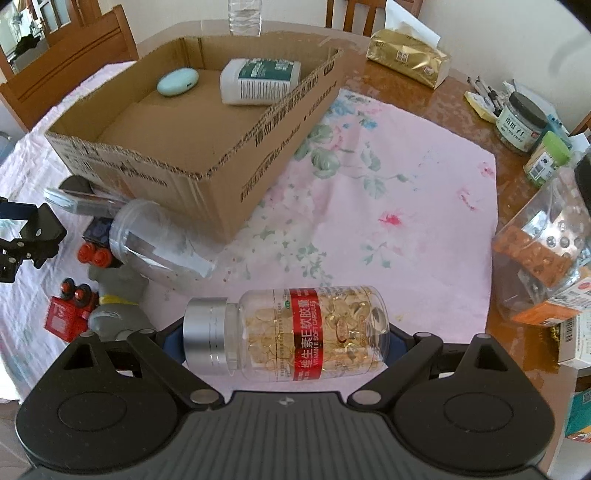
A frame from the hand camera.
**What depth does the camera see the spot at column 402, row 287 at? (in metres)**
0.197 metres.

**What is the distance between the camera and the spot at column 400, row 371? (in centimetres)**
6.6 centimetres.

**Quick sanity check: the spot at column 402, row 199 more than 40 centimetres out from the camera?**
No.

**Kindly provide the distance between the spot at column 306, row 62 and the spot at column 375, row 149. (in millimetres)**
142 millimetres.

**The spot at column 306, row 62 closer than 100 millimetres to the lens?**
No.

